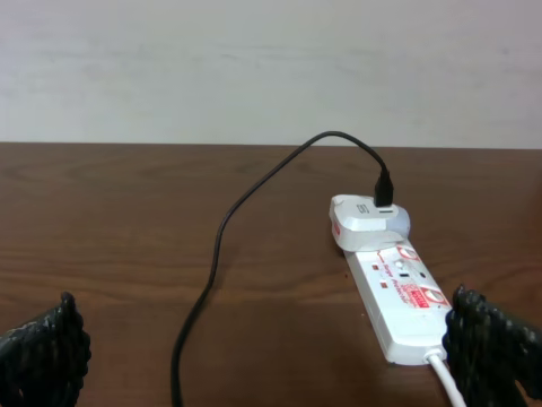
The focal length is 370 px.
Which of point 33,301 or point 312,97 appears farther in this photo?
point 312,97

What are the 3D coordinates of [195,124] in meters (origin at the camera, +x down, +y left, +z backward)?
(-0.129, 0.124, -0.598)

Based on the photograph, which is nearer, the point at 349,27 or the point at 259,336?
the point at 259,336

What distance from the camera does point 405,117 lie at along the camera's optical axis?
62.1cm

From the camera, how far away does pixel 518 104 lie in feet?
2.046

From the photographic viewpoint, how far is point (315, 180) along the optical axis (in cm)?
52.6

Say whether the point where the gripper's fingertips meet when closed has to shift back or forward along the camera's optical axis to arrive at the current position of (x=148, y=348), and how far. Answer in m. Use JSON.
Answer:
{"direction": "forward", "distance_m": 0.184}

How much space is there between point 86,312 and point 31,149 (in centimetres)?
39.2

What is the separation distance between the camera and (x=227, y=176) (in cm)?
52.1

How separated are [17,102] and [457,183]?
26.70 inches

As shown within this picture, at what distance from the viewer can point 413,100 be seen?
0.606 m

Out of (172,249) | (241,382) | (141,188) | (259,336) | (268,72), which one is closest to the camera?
(241,382)

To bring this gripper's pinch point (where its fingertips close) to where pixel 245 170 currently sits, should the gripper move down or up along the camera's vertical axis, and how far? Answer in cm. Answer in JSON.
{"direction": "up", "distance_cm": 8.4}

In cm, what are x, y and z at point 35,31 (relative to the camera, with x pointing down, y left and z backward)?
(-24.6, 33.6, -50.5)

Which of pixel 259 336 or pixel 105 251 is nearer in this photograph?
pixel 259 336

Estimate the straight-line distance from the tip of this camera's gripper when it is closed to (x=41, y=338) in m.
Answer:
0.050

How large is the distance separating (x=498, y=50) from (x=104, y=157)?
0.634 m

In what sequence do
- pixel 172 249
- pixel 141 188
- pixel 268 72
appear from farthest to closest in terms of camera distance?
1. pixel 268 72
2. pixel 141 188
3. pixel 172 249

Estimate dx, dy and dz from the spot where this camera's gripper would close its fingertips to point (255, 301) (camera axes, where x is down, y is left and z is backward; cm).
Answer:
(5.3, 1.0, -23.2)

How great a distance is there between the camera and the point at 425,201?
1.601 feet

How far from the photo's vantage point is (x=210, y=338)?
0.291 metres

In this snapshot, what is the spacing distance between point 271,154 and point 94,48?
30.7cm

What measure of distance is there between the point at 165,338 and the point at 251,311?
7.4 centimetres

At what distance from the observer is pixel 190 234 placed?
1.323 feet

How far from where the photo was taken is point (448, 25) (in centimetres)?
55.0

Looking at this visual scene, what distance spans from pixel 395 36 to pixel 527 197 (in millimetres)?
296

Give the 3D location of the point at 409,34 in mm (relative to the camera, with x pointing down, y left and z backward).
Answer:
(-253, -207, -552)
